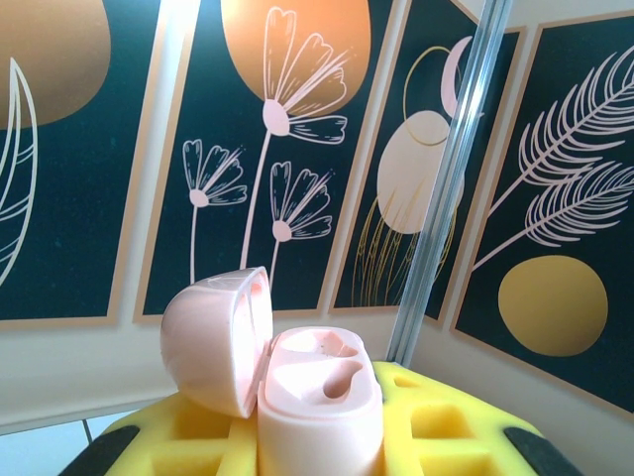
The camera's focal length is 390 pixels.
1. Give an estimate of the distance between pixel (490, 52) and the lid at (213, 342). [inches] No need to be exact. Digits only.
36
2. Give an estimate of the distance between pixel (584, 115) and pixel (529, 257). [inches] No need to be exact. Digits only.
10
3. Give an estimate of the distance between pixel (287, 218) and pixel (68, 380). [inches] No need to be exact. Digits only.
14
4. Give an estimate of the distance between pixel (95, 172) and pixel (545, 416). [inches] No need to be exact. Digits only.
31
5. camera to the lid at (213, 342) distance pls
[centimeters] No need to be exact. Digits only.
7
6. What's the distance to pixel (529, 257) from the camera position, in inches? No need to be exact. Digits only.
28
